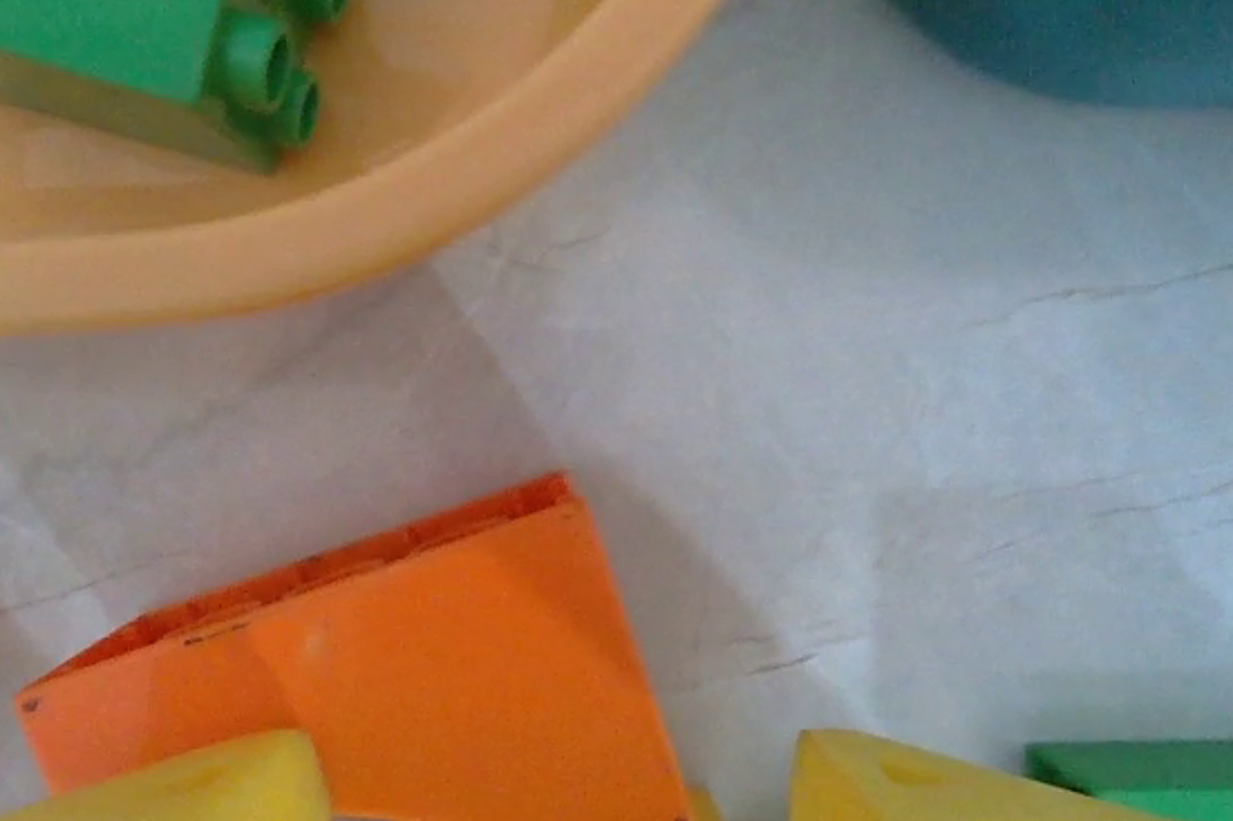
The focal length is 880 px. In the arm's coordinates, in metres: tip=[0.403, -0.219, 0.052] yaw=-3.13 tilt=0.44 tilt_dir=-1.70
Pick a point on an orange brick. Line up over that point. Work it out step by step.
Orange brick: pixel (448, 667)
Spot straight below the gripper: (551, 778)
Offset right in the image ≈ -0.011 m
Offset up in the image ≈ 0.011 m
Image right, in the arm's axes = (cos(yaw), sin(yaw)) = (cos(-3.13), sin(-3.13)) = (-1.000, -0.012)
Image up, in the arm's axes = (-sin(yaw), cos(yaw)) = (0.012, -1.000)
Move = offset right × image right + offset up × image up = -0.011 × (-1.000, -0.012) + 0.011 × (0.012, -1.000) = (0.011, -0.011) m
Goal = tip + move = (0.403, -0.219) + (0.011, -0.011) = (0.414, -0.230) m
Distance to move = √(0.011² + (-0.011)²) = 0.016 m
Already lined up (within 0.02 m)? 0.016 < 0.02, so yes
